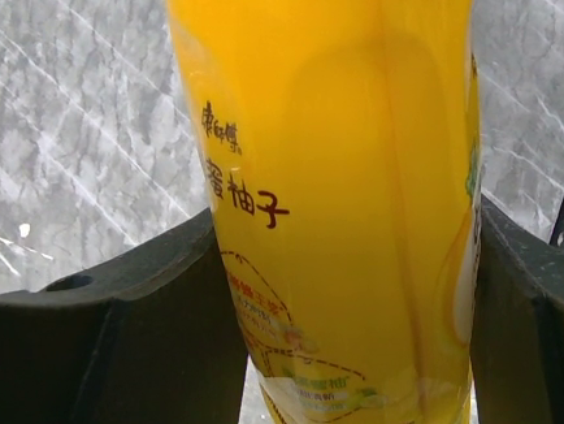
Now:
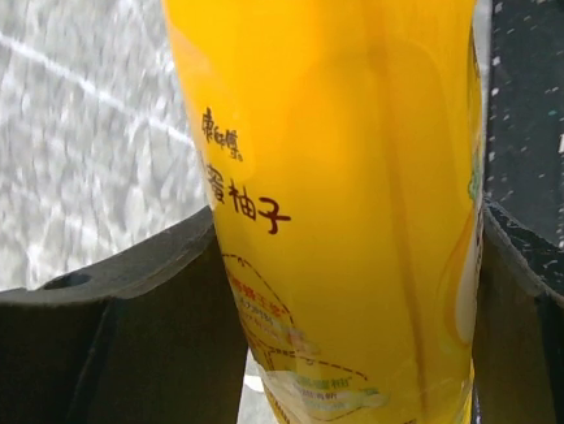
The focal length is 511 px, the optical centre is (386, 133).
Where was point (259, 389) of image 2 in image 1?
hidden
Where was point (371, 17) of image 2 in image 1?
moved
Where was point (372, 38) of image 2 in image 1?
moved
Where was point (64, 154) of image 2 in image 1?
[92, 37]
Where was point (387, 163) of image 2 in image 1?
moved
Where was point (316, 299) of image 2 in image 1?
moved
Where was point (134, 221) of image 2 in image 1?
[160, 135]
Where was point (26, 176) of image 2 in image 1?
[47, 53]
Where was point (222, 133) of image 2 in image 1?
moved
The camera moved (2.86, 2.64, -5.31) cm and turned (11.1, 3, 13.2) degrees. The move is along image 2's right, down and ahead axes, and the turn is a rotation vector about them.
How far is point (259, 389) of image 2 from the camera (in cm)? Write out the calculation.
Match in image 1: hidden, so can't triangulate
Depth by eye ≈ 27.5 cm
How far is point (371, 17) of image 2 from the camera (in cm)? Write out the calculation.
Match in image 1: it moved, so can't triangulate
Depth by eye ≈ 5.8 cm
